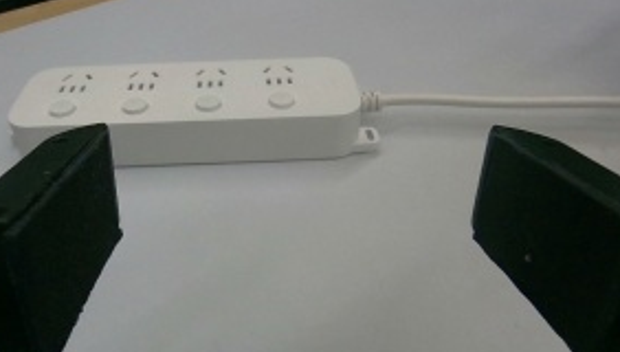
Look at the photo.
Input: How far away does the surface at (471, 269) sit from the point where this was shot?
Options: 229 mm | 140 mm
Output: 229 mm
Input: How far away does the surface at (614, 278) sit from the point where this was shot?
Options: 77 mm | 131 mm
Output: 77 mm
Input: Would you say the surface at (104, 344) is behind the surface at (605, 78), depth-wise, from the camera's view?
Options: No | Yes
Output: No
